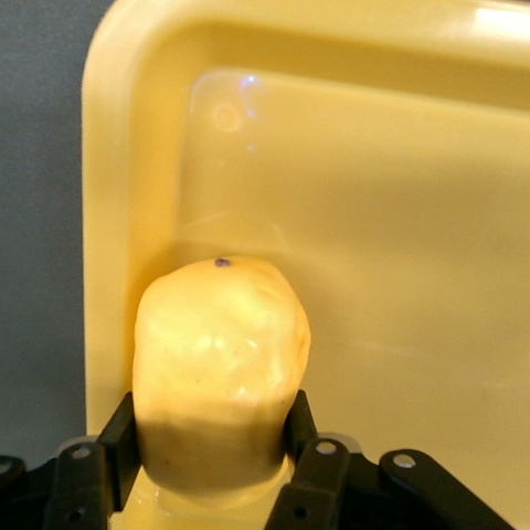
Planning a pinch grasp on the potato at pixel x=223, y=334: how wide is it?
=> Roughly 5.2 cm
Estimate the physical length of the potato at pixel x=223, y=334 from the picture.
=> Roughly 7.9 cm
What distance separates the potato at pixel x=223, y=334 from the camera?
=> Roughly 12.2 cm
